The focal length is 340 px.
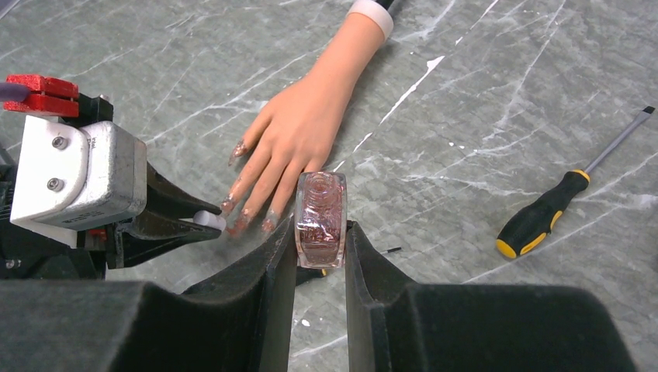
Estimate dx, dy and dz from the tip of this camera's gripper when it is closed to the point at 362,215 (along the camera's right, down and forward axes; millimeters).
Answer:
(33, 13, 188)

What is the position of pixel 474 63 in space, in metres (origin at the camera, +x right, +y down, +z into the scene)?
(0.147, -0.128, 0.352)

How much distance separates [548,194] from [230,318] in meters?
0.324

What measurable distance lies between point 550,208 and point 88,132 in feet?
1.089

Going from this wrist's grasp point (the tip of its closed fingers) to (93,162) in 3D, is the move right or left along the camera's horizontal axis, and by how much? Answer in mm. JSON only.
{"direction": "left", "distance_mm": 100}

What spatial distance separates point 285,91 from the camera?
345mm

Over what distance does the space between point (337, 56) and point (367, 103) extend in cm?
5.9

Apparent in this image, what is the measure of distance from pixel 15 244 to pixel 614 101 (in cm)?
48.8

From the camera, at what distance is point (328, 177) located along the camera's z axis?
14.1 cm

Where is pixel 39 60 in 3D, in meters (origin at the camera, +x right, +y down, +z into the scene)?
(-0.393, -0.166, 0.443)

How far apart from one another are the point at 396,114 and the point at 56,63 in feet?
1.468

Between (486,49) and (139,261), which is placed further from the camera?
(486,49)

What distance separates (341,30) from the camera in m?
0.341

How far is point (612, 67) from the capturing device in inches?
13.00

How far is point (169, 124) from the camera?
0.393 meters

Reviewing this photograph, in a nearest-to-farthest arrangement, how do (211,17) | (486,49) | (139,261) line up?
1. (139,261)
2. (486,49)
3. (211,17)

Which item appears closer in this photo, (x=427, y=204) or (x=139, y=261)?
(x=139, y=261)

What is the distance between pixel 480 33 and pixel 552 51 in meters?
0.073

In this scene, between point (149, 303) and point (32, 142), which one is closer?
point (149, 303)

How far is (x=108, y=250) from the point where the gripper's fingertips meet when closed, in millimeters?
156

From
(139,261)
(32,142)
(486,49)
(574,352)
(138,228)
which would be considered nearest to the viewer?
(574,352)

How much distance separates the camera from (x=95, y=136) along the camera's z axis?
0.147m

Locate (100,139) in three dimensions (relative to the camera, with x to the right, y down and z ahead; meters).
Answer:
(-0.103, -0.020, 0.147)

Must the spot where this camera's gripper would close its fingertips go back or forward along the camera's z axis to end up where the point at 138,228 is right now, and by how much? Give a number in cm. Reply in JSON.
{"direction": "forward", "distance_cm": 5.8}

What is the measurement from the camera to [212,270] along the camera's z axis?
349 mm

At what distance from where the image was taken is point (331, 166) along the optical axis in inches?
13.88

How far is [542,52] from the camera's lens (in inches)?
13.54
